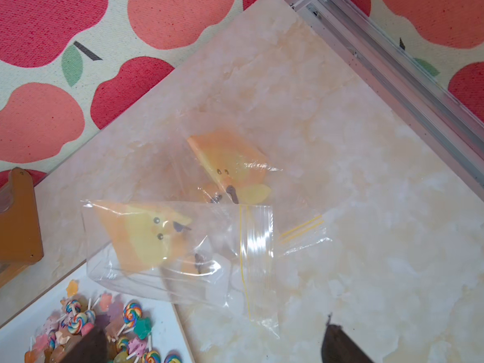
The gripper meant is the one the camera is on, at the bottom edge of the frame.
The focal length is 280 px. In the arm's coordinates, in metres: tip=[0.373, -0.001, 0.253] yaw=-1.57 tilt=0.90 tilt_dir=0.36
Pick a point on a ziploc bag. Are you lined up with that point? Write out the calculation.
Ziploc bag: at (139, 245)
Where the gripper would land if lowered vertically: (301, 312)
Error right in the image ≈ -0.156 m
Error up in the image ≈ 0.062 m
Image right, in the arm's axes = (cos(yaw), sin(yaw)) = (cos(-1.57), sin(-1.57)) = (0.001, -1.000)
Image up, in the arm's axes = (-sin(yaw), cos(yaw)) = (1.000, 0.001)
Move = error right · image right + error up · image up = -0.156 · (0.001, -1.000) + 0.062 · (1.000, 0.001) = (0.062, 0.156) m
New position = tip + move = (0.373, -0.001) + (0.062, 0.156) = (0.435, 0.155) m
Distance to move = √(0.062² + 0.156²) = 0.168 m
Lined up (within 0.02 m)? 0.168 ≥ 0.02, so no
